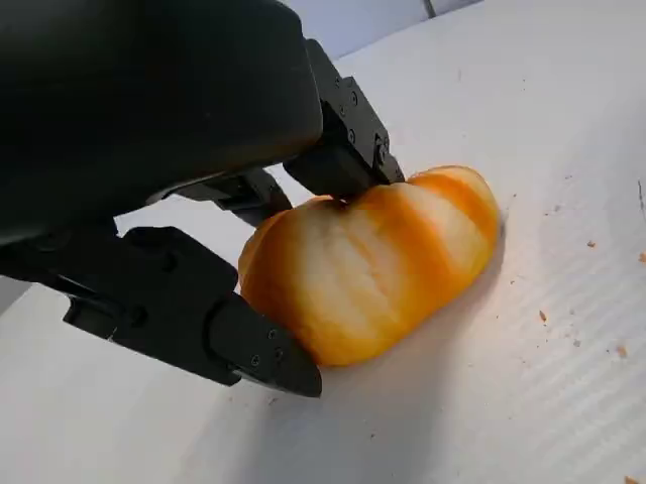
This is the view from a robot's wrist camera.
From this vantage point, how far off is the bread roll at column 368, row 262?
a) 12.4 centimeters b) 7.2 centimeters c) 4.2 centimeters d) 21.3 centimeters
a)

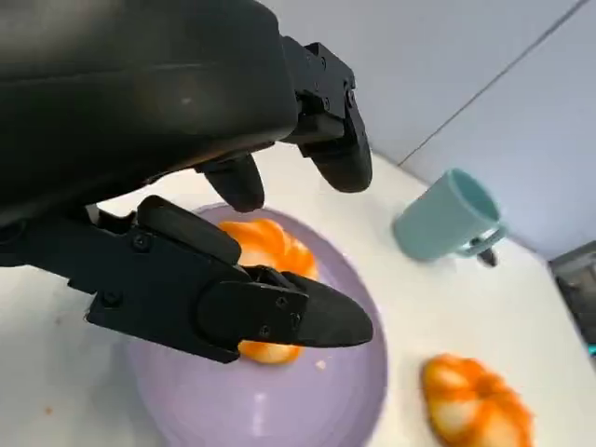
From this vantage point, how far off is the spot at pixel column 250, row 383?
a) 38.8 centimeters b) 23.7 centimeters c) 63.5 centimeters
b)

